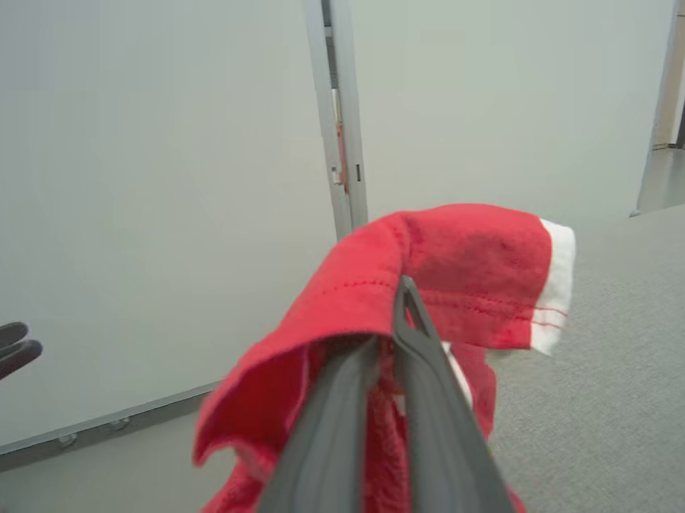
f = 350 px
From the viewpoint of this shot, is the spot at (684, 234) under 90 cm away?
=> Yep
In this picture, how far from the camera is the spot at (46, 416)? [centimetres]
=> I'd estimate 72.9 cm.
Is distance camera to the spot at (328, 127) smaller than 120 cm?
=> Yep
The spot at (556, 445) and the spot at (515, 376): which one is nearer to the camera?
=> The spot at (556, 445) is nearer.
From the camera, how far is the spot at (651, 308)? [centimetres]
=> Looks like 36.5 cm.
